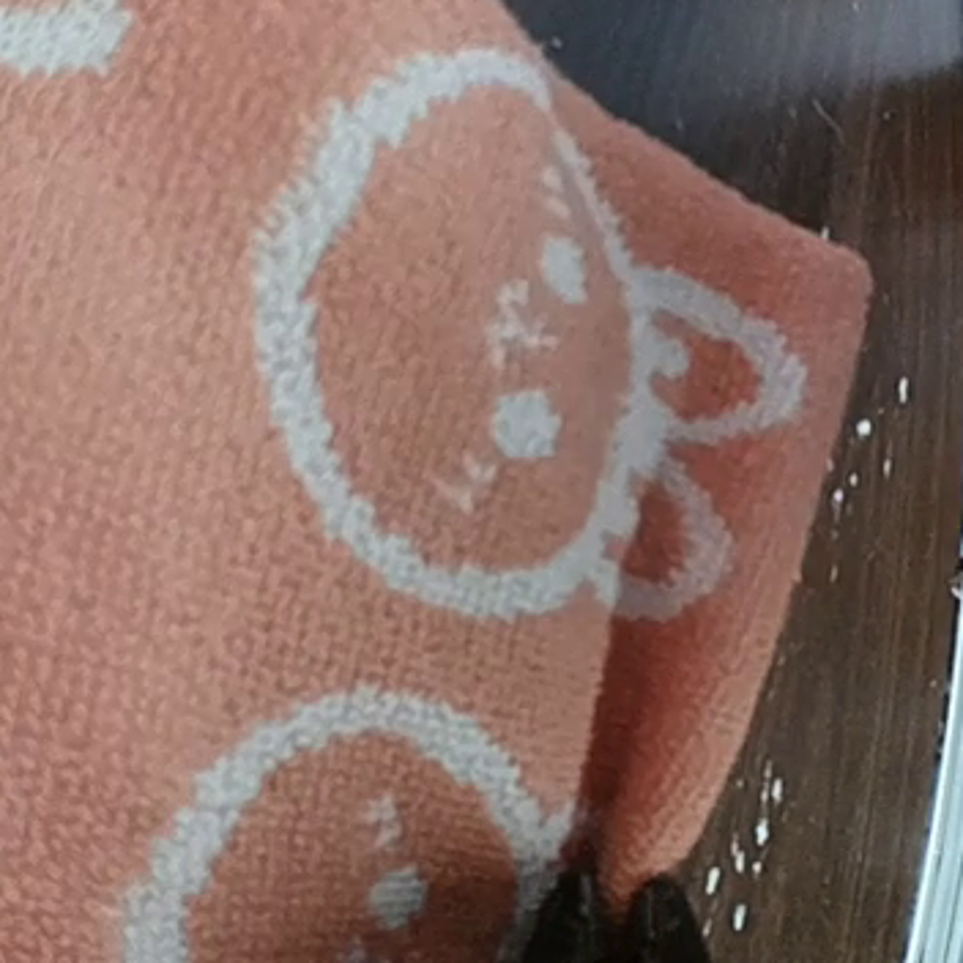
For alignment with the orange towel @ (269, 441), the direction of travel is left.
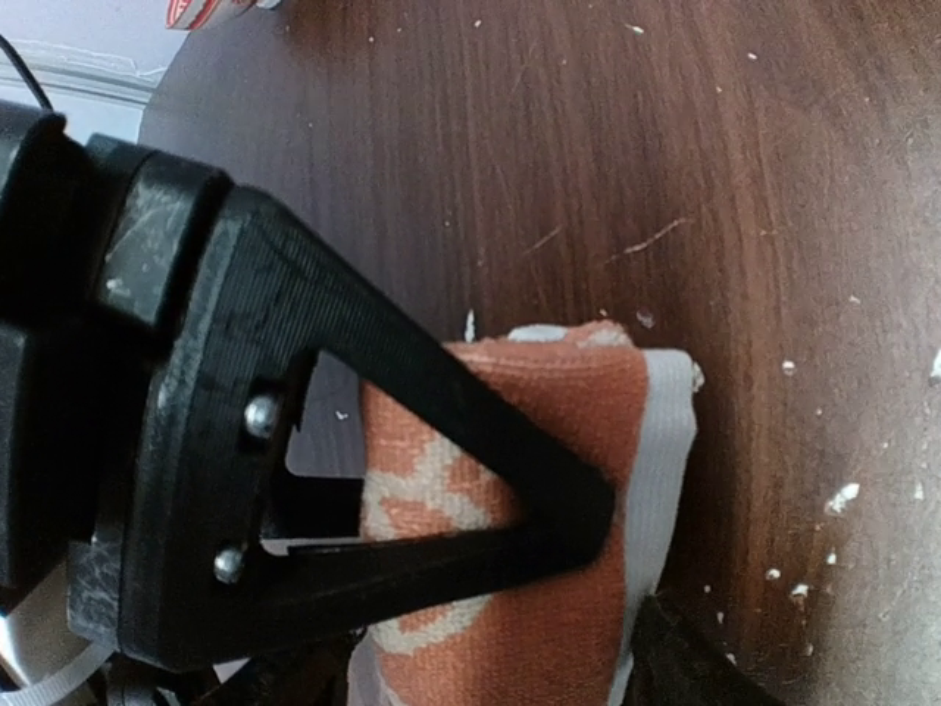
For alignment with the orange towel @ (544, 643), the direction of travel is right.
